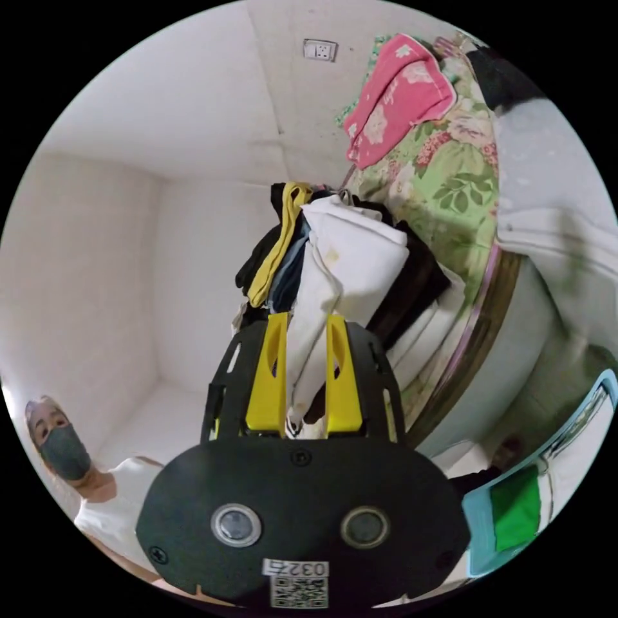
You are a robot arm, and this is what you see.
By my estimate, the spot at (x=176, y=245) is one hundred thirty-nine centimetres from the camera.
The spot at (x=306, y=217) is at a depth of twenty-eight centimetres.
The camera is separated from the spot at (x=159, y=246) by one hundred thirty-seven centimetres.
The distance between the lens and the spot at (x=399, y=191) is twenty-five centimetres.
Of the two, the spot at (x=425, y=197) and the spot at (x=341, y=169), the farther is the spot at (x=341, y=169).
The spot at (x=447, y=295) sits fifteen centimetres from the camera.
